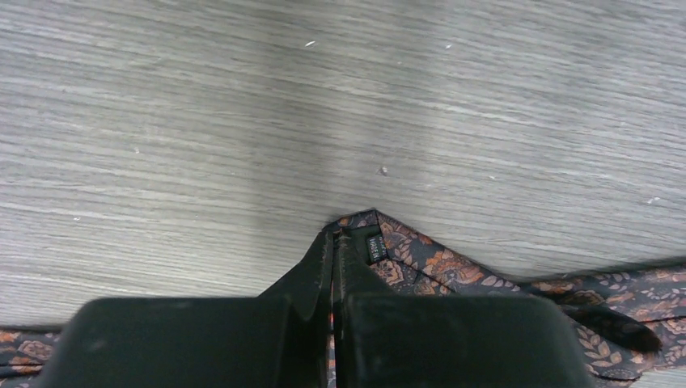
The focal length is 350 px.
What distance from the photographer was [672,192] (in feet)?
0.482

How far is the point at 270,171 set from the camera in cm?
13.8

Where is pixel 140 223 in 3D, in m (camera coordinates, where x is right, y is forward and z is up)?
(-0.083, 0.145, -0.010)

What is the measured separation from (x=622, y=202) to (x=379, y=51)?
12.3 centimetres

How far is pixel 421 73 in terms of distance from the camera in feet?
0.409

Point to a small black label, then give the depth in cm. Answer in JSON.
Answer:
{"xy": [373, 245], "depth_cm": 14.9}

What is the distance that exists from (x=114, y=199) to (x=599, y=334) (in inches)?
8.51

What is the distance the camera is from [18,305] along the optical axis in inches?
6.30

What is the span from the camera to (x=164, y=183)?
0.138 meters

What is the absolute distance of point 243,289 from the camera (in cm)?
16.0

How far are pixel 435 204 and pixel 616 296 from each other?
10.2 centimetres

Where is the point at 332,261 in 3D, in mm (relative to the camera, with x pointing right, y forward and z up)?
(-2, 108, -19)

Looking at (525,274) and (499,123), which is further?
(525,274)

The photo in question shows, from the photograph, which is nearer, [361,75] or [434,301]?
[434,301]

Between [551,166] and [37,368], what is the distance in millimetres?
257

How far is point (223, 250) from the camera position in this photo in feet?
0.498

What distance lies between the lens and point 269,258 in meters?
0.154

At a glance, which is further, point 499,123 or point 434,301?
point 499,123
